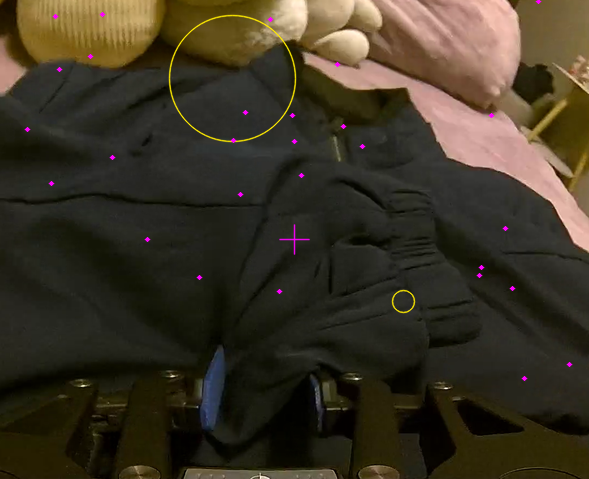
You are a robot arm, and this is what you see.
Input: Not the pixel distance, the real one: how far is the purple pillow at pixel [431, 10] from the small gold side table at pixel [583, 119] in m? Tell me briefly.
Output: My estimate is 1.731 meters.
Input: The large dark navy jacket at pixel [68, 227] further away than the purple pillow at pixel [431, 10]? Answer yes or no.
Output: no
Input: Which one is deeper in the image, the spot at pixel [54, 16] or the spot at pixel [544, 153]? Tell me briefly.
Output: The more distant is the spot at pixel [544, 153].
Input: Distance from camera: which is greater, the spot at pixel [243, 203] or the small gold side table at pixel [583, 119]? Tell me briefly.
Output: The small gold side table at pixel [583, 119] is farther.
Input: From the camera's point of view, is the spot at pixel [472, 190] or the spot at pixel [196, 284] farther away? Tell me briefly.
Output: My answer is the spot at pixel [472, 190].
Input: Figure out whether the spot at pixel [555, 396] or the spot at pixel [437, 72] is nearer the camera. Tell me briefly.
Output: The spot at pixel [555, 396], I think.
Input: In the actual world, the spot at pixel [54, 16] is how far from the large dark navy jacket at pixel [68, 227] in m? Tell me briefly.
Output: Roughly 0.265 meters.
